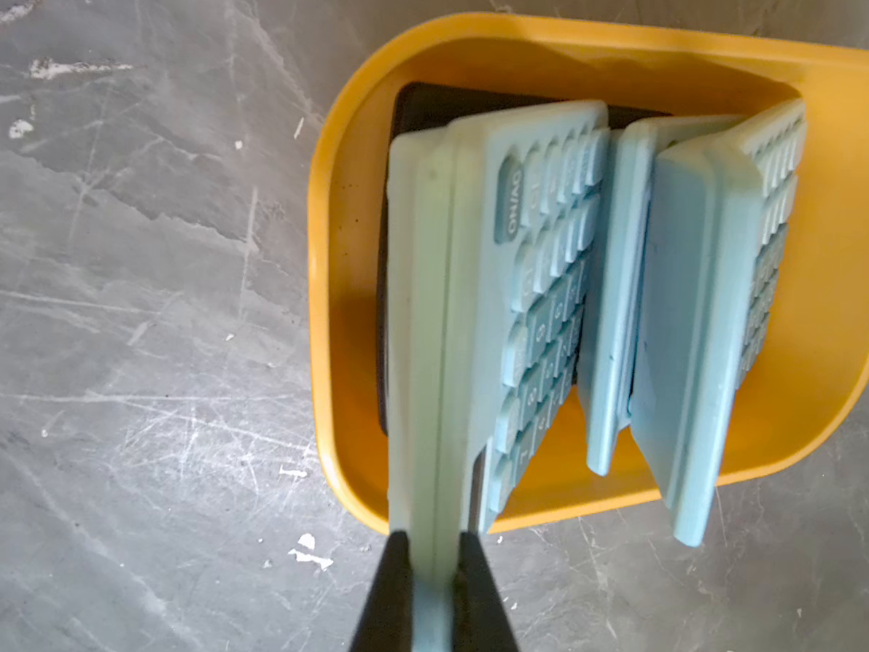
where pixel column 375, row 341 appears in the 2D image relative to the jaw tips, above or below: above
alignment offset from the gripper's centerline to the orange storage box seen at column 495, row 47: right 20 mm, up 81 mm
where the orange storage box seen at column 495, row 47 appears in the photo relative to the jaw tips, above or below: above
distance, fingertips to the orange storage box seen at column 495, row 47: 122 mm
